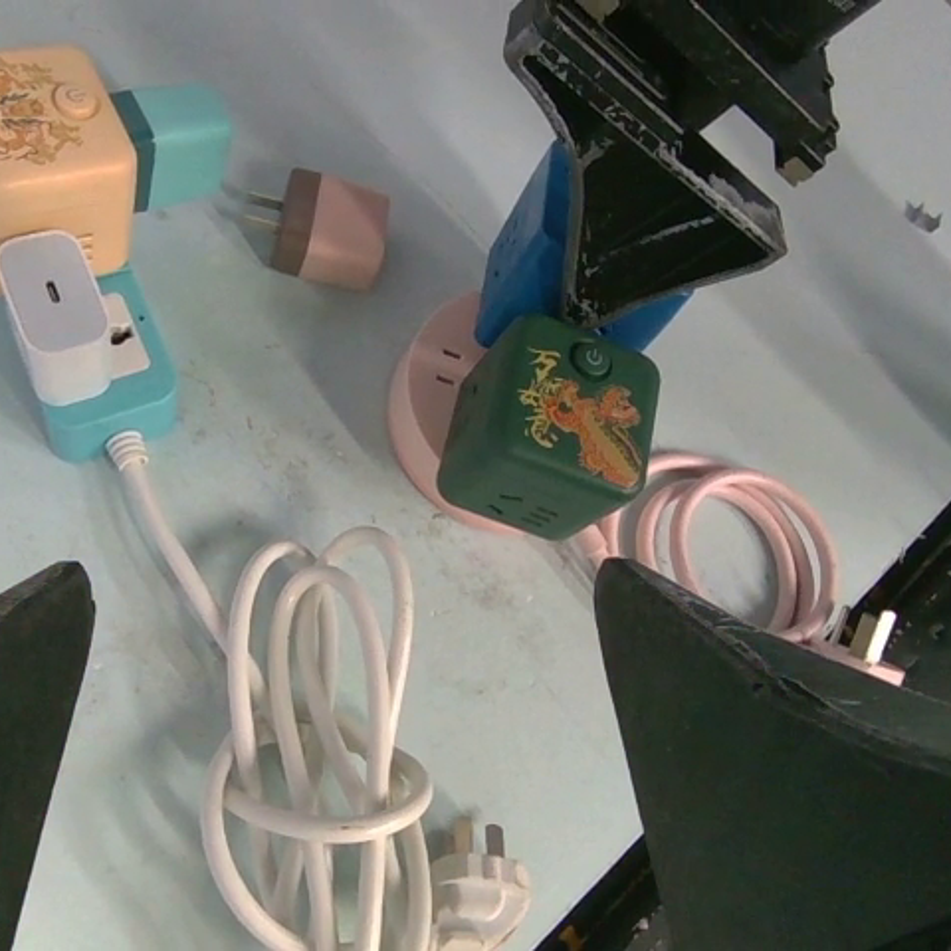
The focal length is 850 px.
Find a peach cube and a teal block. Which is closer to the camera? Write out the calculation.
Peach cube: at (22, 129), depth ~ 26.2 cm
Teal block: at (175, 139), depth ~ 30.4 cm
Compare the depths: 26.2 < 30.4
Answer: peach cube
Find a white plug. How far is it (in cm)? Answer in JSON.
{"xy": [482, 902], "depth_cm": 27.2}
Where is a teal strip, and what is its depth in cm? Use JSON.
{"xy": [107, 407], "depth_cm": 30.2}
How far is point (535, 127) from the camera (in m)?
0.44
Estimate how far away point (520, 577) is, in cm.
35.0
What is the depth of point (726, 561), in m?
0.38
